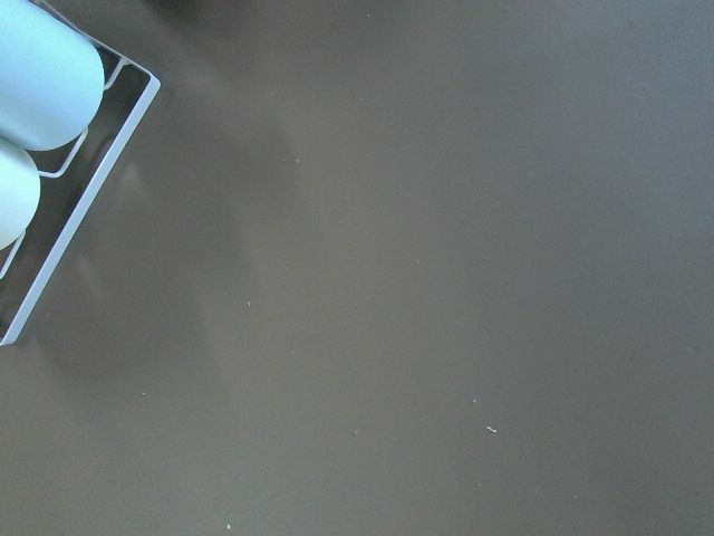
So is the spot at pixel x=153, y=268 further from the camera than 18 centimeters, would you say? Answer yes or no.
yes
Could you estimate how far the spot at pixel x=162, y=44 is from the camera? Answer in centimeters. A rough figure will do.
It's roughly 39 centimeters from the lens.
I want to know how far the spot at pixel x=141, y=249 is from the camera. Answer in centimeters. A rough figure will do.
Depth: 39 centimeters.
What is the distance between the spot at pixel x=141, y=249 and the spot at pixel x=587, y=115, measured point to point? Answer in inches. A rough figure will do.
My estimate is 14 inches.
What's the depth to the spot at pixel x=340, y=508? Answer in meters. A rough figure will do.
Maybe 0.38 meters.
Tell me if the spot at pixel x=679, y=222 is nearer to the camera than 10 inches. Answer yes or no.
no
